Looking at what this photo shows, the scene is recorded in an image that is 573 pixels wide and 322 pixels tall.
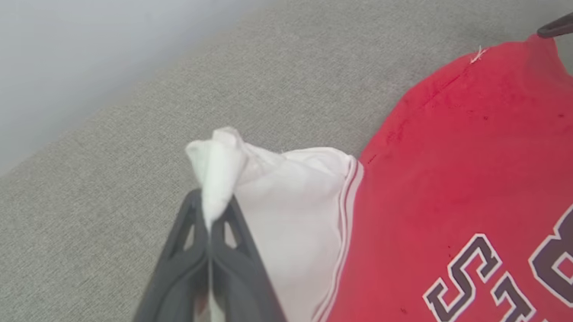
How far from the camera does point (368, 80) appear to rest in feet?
1.208

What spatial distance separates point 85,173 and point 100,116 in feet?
0.268

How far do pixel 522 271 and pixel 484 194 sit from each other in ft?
0.192

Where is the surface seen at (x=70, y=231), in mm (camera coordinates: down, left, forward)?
(54, 165, 265)

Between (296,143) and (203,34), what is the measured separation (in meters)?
0.383

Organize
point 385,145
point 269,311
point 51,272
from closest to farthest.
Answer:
point 269,311, point 51,272, point 385,145

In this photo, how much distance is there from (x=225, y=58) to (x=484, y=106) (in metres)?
0.247

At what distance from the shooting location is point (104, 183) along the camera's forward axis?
0.292 metres

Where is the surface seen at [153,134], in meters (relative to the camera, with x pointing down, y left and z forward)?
(-0.025, 0.120, 0.327)

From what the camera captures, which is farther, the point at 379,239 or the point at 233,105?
the point at 233,105

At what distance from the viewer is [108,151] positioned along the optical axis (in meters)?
0.315

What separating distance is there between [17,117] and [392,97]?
17.72 inches

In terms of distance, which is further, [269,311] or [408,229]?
[408,229]

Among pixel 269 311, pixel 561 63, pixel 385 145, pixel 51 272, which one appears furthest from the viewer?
pixel 561 63

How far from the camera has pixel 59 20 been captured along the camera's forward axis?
16.42 inches

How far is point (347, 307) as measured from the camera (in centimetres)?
24.3

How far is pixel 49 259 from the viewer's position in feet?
0.823

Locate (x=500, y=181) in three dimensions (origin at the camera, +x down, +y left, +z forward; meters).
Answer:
(0.016, -0.161, 0.306)

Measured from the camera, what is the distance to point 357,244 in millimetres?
268

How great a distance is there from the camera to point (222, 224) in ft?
0.280

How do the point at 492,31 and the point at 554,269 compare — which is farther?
the point at 492,31

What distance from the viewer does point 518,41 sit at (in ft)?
1.350

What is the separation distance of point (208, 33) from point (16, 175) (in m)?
0.406
